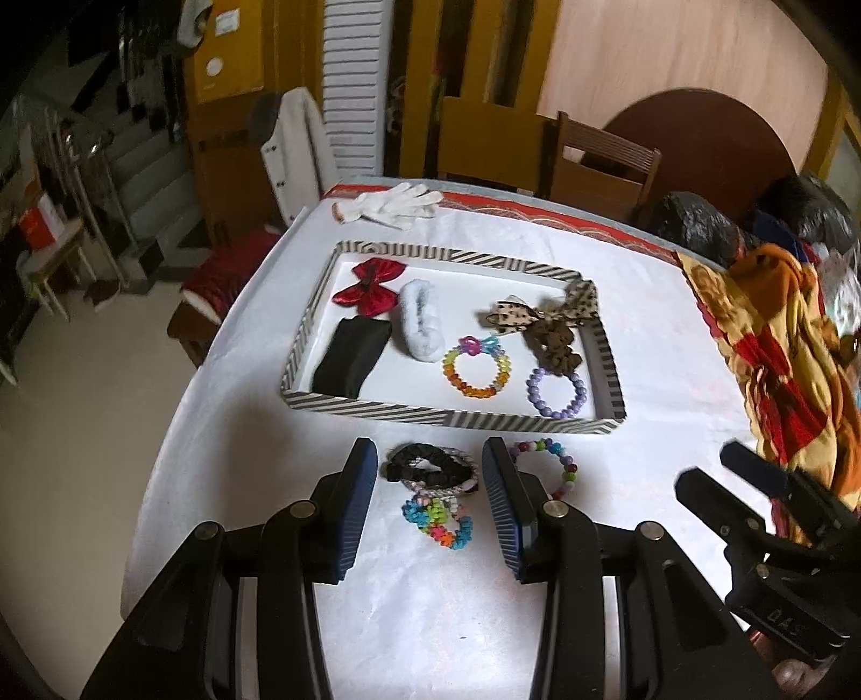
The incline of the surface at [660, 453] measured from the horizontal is 0 degrees.
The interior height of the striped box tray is 3.3 cm.
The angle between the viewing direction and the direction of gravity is 38 degrees.
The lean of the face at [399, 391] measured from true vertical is 89 degrees.
